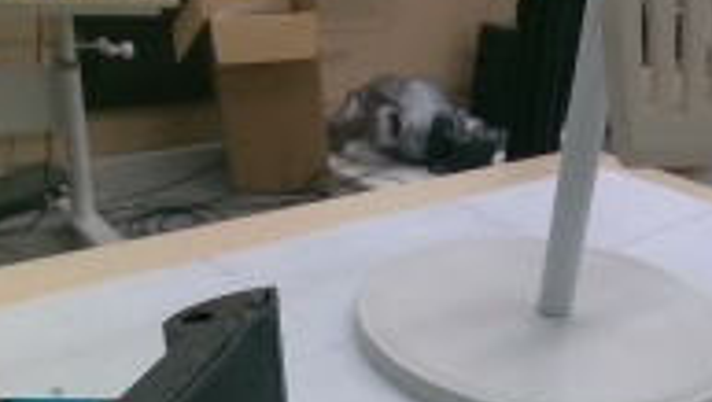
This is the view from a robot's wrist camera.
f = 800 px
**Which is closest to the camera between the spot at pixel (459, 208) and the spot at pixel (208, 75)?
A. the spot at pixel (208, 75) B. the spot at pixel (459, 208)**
B.

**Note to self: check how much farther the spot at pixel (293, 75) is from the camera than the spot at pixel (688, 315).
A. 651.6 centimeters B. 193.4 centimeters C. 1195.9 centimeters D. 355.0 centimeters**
B.

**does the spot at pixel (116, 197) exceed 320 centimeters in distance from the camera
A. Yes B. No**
B.

